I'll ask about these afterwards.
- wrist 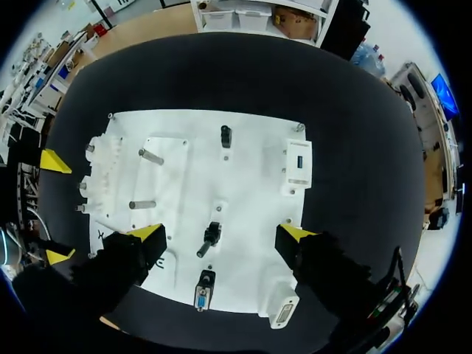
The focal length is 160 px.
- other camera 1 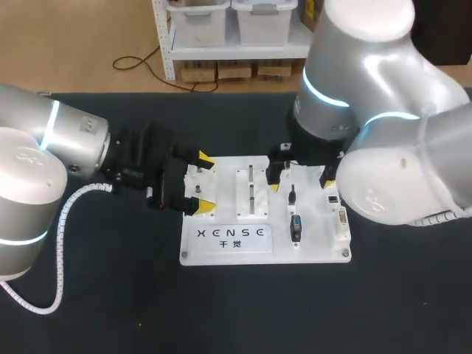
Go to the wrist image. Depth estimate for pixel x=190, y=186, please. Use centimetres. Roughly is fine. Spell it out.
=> Seventeen centimetres.
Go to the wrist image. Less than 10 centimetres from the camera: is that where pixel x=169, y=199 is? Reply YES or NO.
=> NO.
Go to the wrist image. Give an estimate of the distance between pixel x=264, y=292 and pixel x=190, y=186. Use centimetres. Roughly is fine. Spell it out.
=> Sixteen centimetres.
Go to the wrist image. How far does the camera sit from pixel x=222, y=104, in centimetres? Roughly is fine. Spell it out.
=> Nineteen centimetres.
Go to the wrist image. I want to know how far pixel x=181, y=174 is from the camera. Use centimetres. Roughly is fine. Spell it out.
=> Seventeen centimetres.
